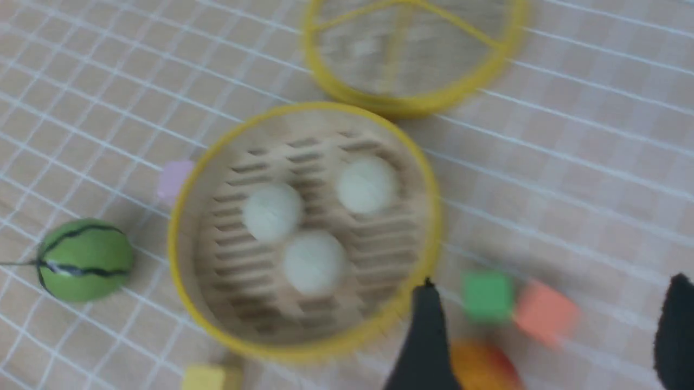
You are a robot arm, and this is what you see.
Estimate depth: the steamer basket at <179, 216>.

Approximately 408 millimetres.

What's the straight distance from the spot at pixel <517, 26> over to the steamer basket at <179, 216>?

Approximately 351 millimetres.

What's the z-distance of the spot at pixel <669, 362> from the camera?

Approximately 105 millimetres.

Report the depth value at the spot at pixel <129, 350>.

Approximately 453 millimetres.

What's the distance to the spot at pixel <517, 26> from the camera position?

Approximately 464 millimetres.

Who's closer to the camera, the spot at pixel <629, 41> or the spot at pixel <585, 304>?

The spot at pixel <585, 304>.

